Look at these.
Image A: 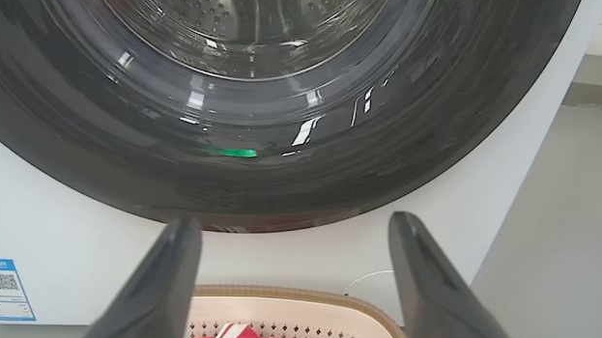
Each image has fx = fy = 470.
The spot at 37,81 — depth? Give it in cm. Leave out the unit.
37.2
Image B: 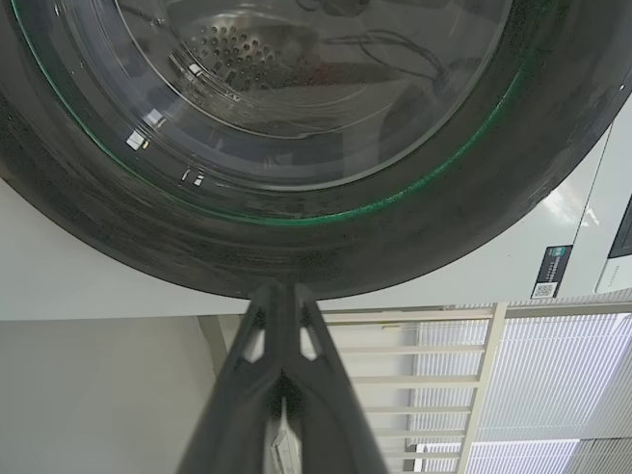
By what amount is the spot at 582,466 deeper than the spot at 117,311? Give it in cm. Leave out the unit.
173.6
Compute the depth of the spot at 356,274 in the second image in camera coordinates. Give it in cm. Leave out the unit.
40.7
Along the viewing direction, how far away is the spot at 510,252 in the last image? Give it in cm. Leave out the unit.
41.5
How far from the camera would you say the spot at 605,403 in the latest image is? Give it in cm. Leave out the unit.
195.0
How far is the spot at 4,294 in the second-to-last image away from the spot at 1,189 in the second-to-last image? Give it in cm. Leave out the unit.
15.2
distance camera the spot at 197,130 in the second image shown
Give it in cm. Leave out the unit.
39.7
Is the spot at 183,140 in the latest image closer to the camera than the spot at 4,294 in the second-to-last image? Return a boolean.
True
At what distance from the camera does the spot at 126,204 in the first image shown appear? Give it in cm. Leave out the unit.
43.5
